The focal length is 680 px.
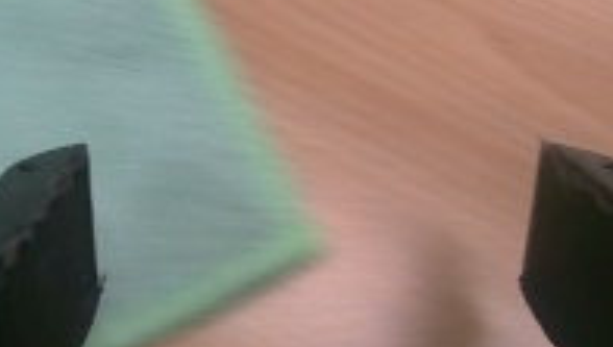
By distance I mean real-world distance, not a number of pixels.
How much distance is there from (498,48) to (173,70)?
66 millimetres

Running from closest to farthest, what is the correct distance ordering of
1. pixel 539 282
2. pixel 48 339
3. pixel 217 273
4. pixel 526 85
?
pixel 48 339 < pixel 539 282 < pixel 217 273 < pixel 526 85

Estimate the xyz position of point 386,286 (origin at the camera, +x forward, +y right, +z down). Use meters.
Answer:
(0.121, 0.014, 0.020)

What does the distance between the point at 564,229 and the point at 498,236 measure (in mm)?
37

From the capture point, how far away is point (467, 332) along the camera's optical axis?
0.120 m

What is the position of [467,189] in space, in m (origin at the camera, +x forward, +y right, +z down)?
(0.130, 0.030, 0.003)

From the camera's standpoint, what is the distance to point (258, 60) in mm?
133

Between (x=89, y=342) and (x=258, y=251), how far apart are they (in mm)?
32

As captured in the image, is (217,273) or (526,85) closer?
(217,273)

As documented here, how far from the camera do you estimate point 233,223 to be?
0.397 ft

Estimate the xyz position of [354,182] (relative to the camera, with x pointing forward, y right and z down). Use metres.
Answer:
(0.127, 0.009, 0.002)

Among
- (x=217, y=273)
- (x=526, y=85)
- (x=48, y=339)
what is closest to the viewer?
(x=48, y=339)

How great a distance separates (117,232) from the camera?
0.118 metres

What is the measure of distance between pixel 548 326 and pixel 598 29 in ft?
0.254

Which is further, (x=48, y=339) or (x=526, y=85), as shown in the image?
(x=526, y=85)

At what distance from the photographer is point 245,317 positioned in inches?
4.56

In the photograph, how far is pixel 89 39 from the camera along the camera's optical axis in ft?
0.425

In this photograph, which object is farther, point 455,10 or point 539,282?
point 455,10

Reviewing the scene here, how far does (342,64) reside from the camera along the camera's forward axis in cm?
13.5

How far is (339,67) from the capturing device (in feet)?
0.443

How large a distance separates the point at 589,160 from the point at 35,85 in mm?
95

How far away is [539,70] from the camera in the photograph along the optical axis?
141mm

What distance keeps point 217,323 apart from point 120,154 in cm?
3.5
